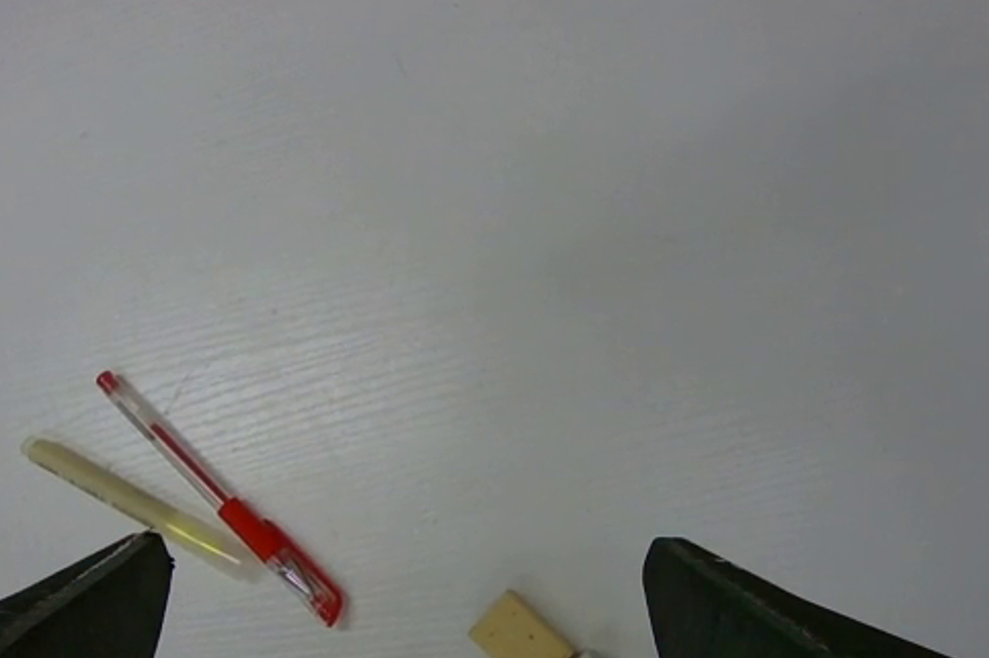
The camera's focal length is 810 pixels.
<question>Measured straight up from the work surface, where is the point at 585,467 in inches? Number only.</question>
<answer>0.0</answer>
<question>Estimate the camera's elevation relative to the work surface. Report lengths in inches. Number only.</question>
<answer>11.9</answer>
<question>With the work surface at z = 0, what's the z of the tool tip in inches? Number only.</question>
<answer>6.2</answer>
